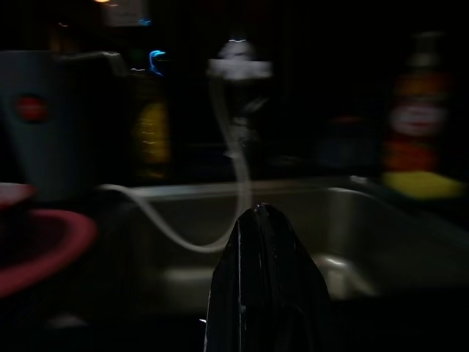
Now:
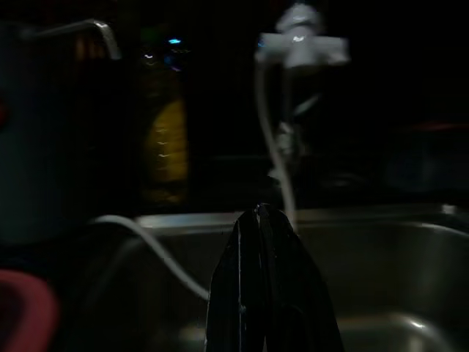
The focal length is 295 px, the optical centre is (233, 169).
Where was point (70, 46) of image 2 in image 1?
[86, 65]
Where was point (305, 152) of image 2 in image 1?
[255, 138]
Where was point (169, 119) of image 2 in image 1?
[155, 116]
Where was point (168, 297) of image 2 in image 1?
[156, 246]
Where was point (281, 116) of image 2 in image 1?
[235, 113]
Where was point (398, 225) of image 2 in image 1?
[323, 190]
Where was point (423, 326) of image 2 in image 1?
[339, 263]
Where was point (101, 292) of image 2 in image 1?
[111, 232]
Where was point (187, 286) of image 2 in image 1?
[171, 237]
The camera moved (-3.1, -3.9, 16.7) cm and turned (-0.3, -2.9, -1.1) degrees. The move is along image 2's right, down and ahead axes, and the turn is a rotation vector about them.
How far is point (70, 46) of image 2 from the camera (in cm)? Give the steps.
In image 1: (86, 65)
Lens distortion: small
Corrected for the turn = (86, 65) rotated by (0.3, 2.9, 1.1) degrees = (106, 63)
Disparity in x = 106 − 70 = 36 px
Pixels from centre = 106 − 233 = -127 px
Depth = (focal length × move right − pixels from centre × move ahead) / disparity = (295 × (-3.1) − (-127) × 16.7) / 36 = (-914.5 − (-2120.9)) / 36 = 1206.4 / 36 = 33.5 cm
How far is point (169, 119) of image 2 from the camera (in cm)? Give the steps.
In image 1: (155, 116)
Lens distortion: small
Corrected for the turn = (155, 116) rotated by (0.3, 2.9, 1.1) degrees = (172, 114)
Disparity in y = 114 − 119 = -5 px, too small to triangulate
Estimated depth ≈ 46.2 cm
